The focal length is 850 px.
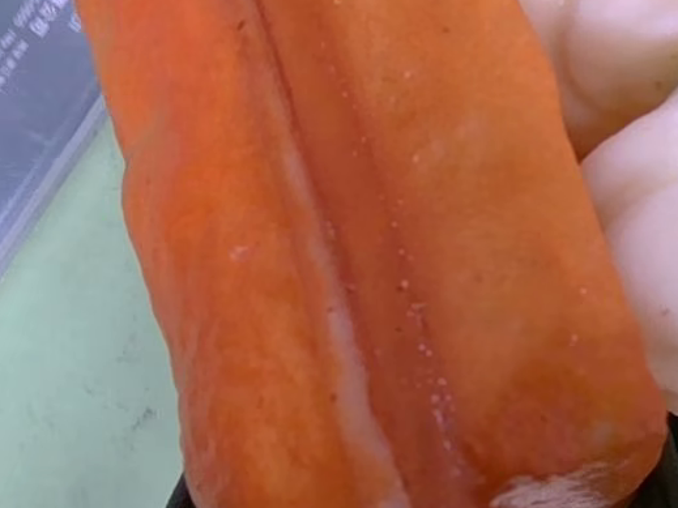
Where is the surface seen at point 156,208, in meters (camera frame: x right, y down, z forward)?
(-0.016, -0.004, 0.078)

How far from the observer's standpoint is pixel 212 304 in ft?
0.239

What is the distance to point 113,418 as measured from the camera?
0.185 m

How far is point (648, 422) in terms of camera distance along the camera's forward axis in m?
0.064

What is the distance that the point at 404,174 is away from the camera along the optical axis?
7.1 centimetres

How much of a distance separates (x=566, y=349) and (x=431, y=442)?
0.013 m

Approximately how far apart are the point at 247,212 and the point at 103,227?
0.113 meters

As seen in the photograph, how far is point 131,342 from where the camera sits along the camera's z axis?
183mm

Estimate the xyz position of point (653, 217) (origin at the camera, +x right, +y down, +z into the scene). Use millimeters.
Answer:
(28, -3, 74)

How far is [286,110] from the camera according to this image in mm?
77

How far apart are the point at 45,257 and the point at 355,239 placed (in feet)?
0.407

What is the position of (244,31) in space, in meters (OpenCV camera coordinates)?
(-0.008, -0.020, 0.079)

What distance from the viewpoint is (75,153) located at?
6.97 inches

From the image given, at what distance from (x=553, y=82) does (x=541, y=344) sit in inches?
0.90

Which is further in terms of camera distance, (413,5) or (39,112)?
(39,112)

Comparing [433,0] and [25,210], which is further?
[25,210]

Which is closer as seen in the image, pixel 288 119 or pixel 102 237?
pixel 288 119

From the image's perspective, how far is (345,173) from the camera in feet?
0.240

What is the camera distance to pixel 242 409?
0.070m
